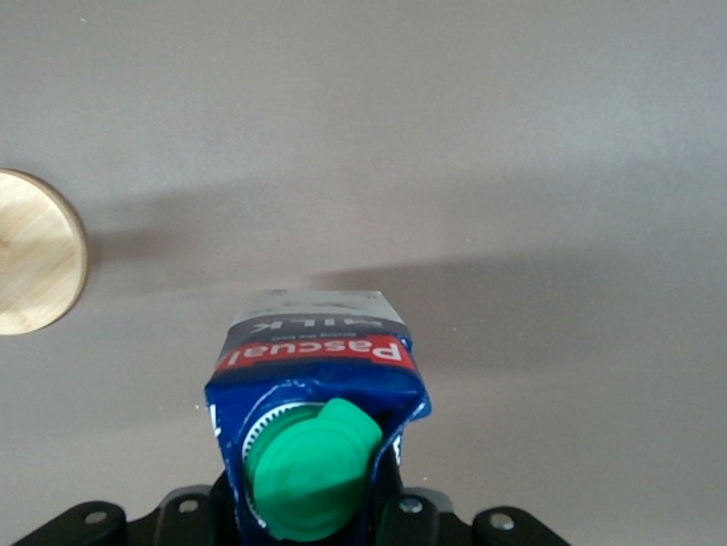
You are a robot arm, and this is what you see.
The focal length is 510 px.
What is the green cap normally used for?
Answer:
Closing and resealing the container
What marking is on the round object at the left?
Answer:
It has a light wood grain pattern.
Measure the straight-line distance from the carton at 313,404 to the surface at 233,69. Use cm.
Answer:
About 31.0 cm.
Next: the surface at 48,440 or the surface at 350,473, which is closer to the camera?
Answer:
The surface at 350,473.
How far does the camera sit from the carton at 313,404? Use cm.
Answer:
About 12.3 cm.
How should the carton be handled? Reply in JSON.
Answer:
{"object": "carton", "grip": "gentle but firm, on the sides", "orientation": "keep upright", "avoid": "squeezing hard or pulling on the cap"}
